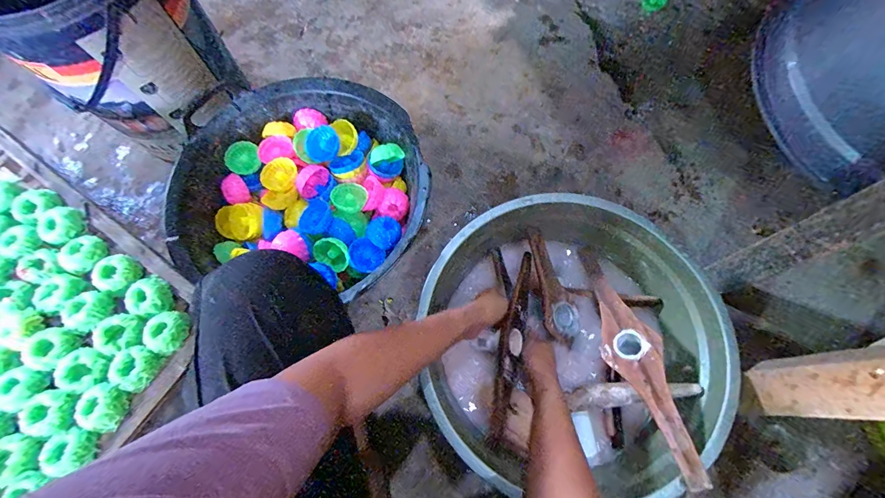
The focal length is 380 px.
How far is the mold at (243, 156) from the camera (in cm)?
68.2
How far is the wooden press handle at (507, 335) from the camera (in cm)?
57.0
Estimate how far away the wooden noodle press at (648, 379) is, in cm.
54.1
